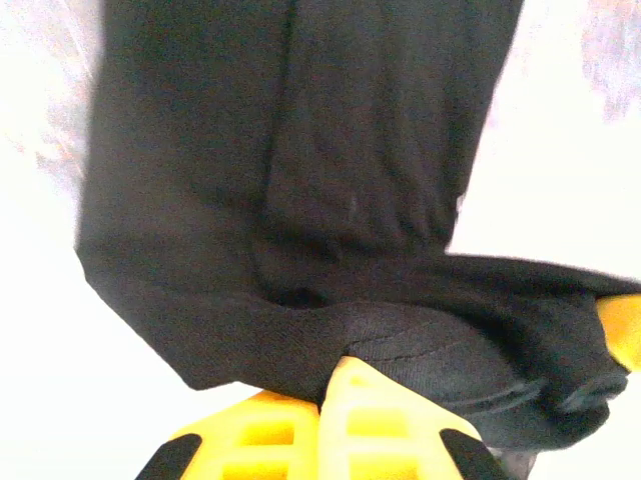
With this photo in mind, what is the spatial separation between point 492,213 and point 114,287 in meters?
0.271

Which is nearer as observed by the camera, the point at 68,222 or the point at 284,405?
the point at 284,405

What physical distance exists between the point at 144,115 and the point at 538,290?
20.3cm

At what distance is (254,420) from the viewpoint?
2.80 inches

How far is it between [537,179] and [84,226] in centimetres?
32.9

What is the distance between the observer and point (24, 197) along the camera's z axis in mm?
163

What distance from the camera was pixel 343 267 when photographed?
242 mm

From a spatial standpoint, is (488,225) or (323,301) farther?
(488,225)

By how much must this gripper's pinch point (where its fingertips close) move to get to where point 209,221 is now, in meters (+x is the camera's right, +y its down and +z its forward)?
(-0.056, -0.045, 0.110)

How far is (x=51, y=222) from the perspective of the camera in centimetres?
17.0

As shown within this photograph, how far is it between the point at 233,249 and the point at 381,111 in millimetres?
117

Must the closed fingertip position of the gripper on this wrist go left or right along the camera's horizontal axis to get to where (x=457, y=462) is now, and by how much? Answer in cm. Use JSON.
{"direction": "right", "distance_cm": 1.9}

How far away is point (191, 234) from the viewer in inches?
7.84

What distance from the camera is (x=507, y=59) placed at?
0.877 feet

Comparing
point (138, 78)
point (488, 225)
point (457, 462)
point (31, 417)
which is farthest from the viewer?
point (488, 225)

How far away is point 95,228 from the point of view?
17.8 cm

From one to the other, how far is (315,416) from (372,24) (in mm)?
208

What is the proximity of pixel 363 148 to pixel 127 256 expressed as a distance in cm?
14.0

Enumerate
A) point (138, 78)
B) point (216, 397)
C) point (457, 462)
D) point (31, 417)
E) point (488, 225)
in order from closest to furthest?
point (457, 462)
point (138, 78)
point (31, 417)
point (216, 397)
point (488, 225)

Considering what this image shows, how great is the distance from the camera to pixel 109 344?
0.655 feet

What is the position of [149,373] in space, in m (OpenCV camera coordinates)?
(-0.091, 0.073, 0.215)

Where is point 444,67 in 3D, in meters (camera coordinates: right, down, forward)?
(0.080, -0.109, 0.244)

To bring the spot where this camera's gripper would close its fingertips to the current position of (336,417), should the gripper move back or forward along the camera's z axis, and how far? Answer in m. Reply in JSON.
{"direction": "back", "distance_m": 0.026}

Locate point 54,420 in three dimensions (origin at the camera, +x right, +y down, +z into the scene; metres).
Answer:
(-0.133, 0.092, 0.199)

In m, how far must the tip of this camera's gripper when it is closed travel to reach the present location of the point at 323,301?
0.133

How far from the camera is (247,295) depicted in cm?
21.7

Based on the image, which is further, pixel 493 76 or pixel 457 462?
pixel 493 76
